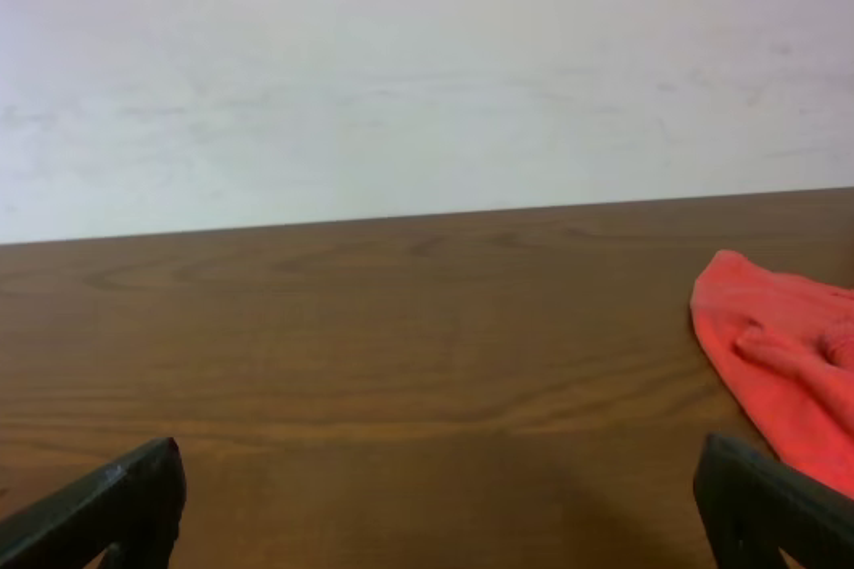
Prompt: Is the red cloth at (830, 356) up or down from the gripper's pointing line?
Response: down

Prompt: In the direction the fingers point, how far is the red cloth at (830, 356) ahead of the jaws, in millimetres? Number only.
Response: 240

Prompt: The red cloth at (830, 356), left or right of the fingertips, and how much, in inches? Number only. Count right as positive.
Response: +10.9

